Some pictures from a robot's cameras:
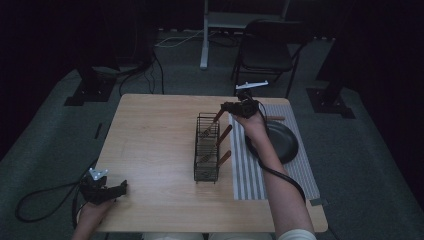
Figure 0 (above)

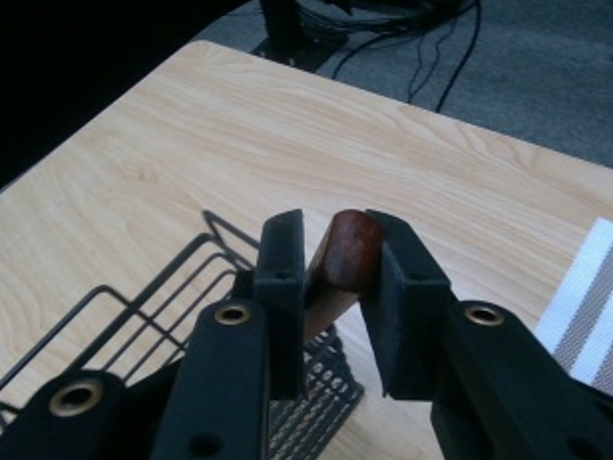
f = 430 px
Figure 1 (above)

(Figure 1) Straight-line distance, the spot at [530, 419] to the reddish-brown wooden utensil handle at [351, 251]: 4 centimeters.
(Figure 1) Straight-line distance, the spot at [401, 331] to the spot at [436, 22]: 168 centimeters.
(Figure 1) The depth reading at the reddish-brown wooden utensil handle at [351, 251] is 9 centimeters.
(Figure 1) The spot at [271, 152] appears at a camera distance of 41 centimeters.
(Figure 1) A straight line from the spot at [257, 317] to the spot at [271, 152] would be 35 centimeters long.
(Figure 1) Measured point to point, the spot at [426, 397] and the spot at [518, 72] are 144 centimeters apart.
